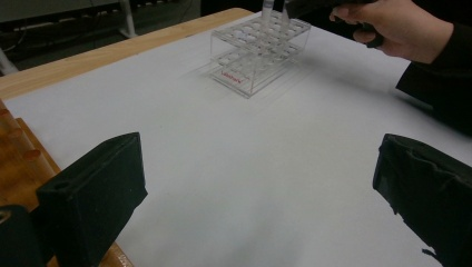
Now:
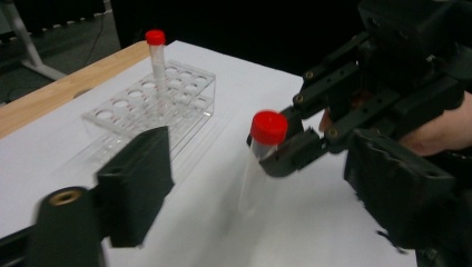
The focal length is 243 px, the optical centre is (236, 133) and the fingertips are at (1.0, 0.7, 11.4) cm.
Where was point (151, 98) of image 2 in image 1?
[259, 33]
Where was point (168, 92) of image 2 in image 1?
[270, 32]
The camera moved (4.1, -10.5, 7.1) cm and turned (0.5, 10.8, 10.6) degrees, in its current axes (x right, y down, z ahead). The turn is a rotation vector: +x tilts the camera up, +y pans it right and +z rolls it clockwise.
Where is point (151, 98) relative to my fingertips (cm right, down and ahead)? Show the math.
Same point in image 1: (259, 33)
Lens distortion: small
Without the rotation = (259, 33) rotated by (-0.5, -10.8, -10.6) degrees = (195, 36)
Parallax in y = 36 - 98 = -62 px
Pixels from centre = 36 - 133 = -97 px
Depth = (focal length * move down - pixels from centre * move ahead) / parallax = (243 * (-10.5) - (-97) * 7.1) / (-62) = (-2551.5 - (-688.7)) / (-62) = -1862.8 / (-62) = 30.0 cm
Right of the camera = (x - centre x) * depth / focal length = (151 - 236) * 30.0 / 243 = -10.5 cm
Down from the camera = (y - centre y) * depth / focal length = (98 - 133) * 30.0 / 243 = -4.3 cm
From the fingertips = (right, down, depth) - fingertips = (-10.5, -4.3, 30.0) - (1.0, 0.7, 11.4) = (-11.5, -5.0, 18.6) cm
Would the fingertips close on that exact spot? no
